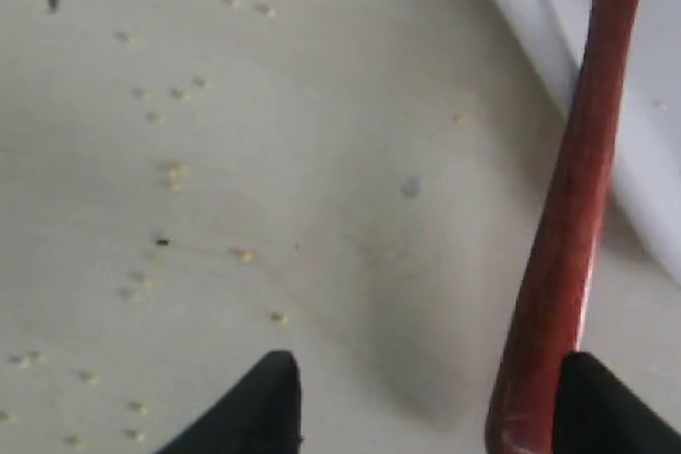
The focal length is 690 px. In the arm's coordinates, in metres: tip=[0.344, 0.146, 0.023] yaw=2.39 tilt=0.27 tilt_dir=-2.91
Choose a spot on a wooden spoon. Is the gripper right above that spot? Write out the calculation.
Wooden spoon: pixel (547, 320)
Spot straight below the gripper: (408, 343)
Error right in the picture ≈ 0.023 m
Error up in the picture ≈ 0.012 m
Picture right, in the arm's axes = (cos(yaw), sin(yaw)) = (cos(2.39), sin(2.39)) = (-0.731, 0.683)
Picture up, in the arm's axes = (-sin(yaw), cos(yaw)) = (-0.683, -0.731)
Move = error right * picture right + error up * picture up = 0.023 * (-0.731, 0.683) + 0.012 * (-0.683, -0.731) = (-0.025, 0.007) m
Goal = tip + move = (0.344, 0.146) + (-0.025, 0.007) = (0.319, 0.153) m
Distance to move = sqrt((-0.025)^2 + 0.007^2) = 0.026 m
Lined up (within 0.02 m)? 0.026 >= 0.02, so no
